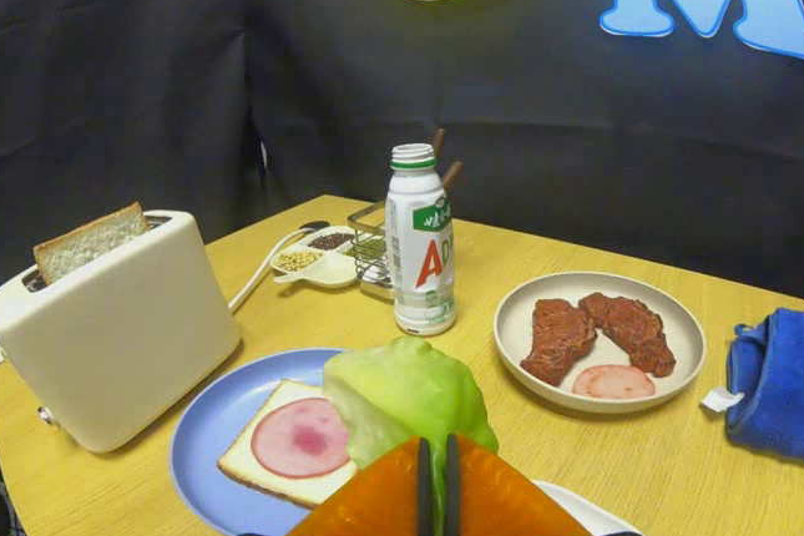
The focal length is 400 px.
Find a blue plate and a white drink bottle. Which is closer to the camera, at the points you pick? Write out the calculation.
Blue plate: pixel (238, 510), depth ~ 19.4 cm
White drink bottle: pixel (415, 201), depth ~ 33.0 cm
Comparison: 19.4 < 33.0
Closer to the camera: blue plate
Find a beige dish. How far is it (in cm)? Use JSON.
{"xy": [570, 286], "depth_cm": 43.5}
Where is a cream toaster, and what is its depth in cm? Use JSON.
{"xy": [110, 335], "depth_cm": 22.5}
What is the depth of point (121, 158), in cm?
64.0
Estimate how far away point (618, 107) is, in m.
0.497
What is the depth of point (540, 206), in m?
0.632
